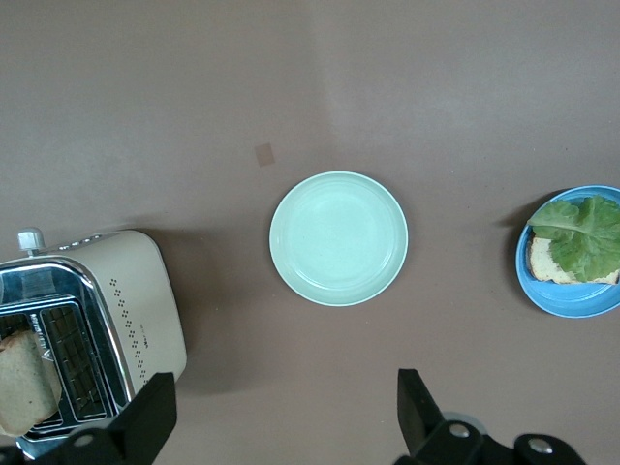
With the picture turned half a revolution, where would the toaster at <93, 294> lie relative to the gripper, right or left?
right
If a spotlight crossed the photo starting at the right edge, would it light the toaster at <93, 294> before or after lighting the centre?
after
